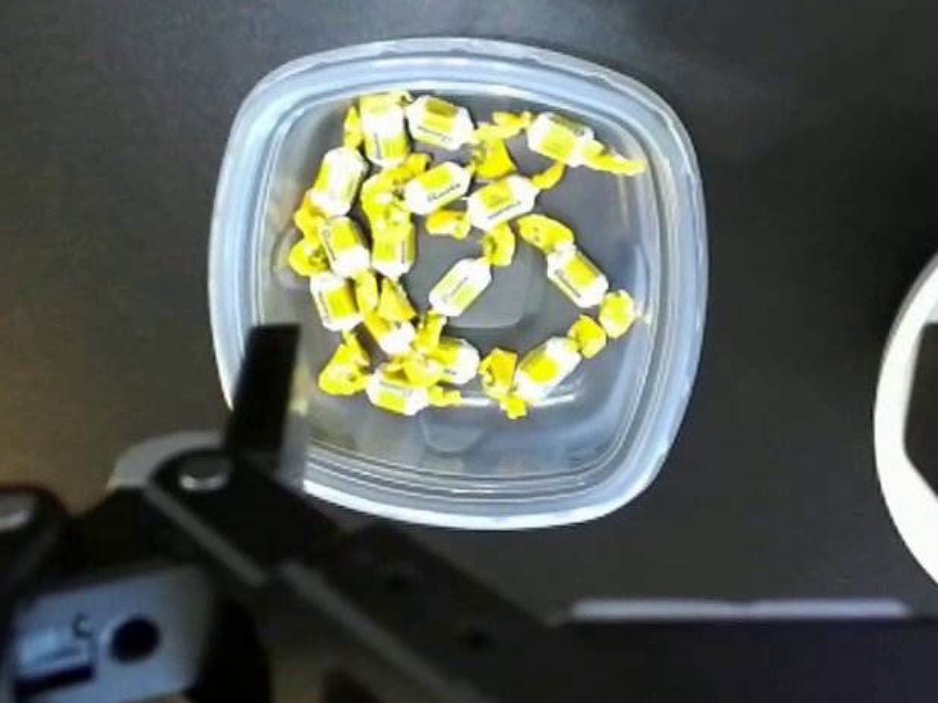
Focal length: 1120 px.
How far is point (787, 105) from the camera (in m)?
0.409
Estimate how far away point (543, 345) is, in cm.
44.2
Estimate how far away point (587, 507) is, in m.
0.415
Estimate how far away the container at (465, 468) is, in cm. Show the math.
True size ≈ 18.5 cm
Opposite edges: (209, 267), (704, 299)
Size in the image = √((704 − 209)² + (299 − 267)²) = 496 px
Distance from the camera = focal length × true size ÷ size in the image = 1120 × 18.5 ÷ 496 = 41.8 cm
